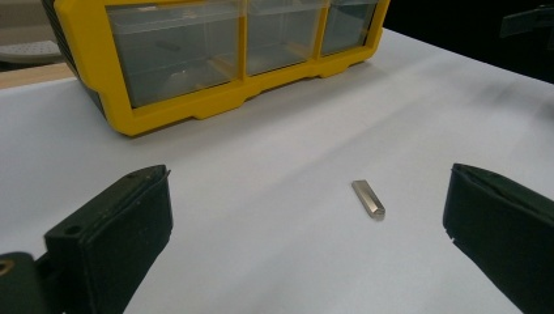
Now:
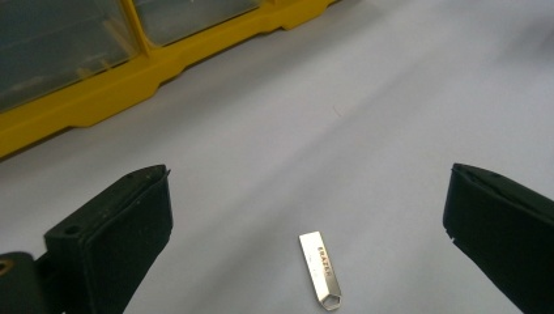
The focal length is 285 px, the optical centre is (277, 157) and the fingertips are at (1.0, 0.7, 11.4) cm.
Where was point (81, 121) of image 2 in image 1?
[198, 114]
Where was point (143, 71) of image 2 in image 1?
[239, 88]
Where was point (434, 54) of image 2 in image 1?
[424, 97]
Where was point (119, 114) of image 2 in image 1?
[218, 115]
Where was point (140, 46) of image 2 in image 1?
[240, 73]
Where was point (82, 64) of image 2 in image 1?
[199, 82]
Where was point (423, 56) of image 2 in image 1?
[417, 98]
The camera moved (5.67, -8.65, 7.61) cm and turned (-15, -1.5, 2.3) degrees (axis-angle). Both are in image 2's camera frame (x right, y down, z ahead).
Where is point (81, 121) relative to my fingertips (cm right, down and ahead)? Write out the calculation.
In image 1: (198, 114)
Lens distortion: small
Without the rotation = (198, 114) rotated by (15, 1.5, -2.3) degrees = (197, 37)
Disparity in x = 197 − 81 = 116 px
Pixels from centre = 197 − 277 = -80 px
Depth = (focal length × move right − pixels from centre × move ahead) / disparity = (285 × 5.67 − (-80) × 7.61) / 116 = (1615.95 − (-608.8)) / 116 = 2224.75 / 116 = 19.2 cm
Right of the camera = (x − centre x) × depth / focal length = (81 − 277) × 19.2 / 285 = -13.2 cm
Down from the camera = (y − centre y) × depth / focal length = (121 − 157) × 19.2 / 285 = -2.4 cm
From the fingertips = (right, down, depth) − fingertips = (-13.2, -2.4, 19.2) − (1.0, 0.7, 11.4) = (-14.2, -3.1, 7.8) cm
Would the fingertips close on that exact spot? no
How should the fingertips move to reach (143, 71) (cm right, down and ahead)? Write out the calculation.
In image 1: (239, 88)
Lens distortion: small
Without the rotation = (239, 88) rotated by (15, 1.5, -2.3) degrees = (238, 4)
Disparity in x = 238 − 143 = 95 px
Pixels from centre = 238 − 277 = -39 px
Depth = (focal length × move right − pixels from centre × move ahead) / disparity = (285 × 5.67 − (-39) × 7.61) / 95 = (1615.95 − (-296.79)) / 95 = 1912.74 / 95 = 20.1 cm
Right of the camera = (x − centre x) × depth / focal length = (143 − 277) × 20.1 / 285 = -9.5 cm
Down from the camera = (y − centre y) × depth / focal length = (71 − 157) × 20.1 / 285 = -6.1 cm
From the fingertips = (right, down, depth) − fingertips = (-9.5, -6.1, 20.1) − (1.0, 0.7, 11.4) = (-10.5, -6.8, 8.7) cm
Would the fingertips close on that exact spot? no
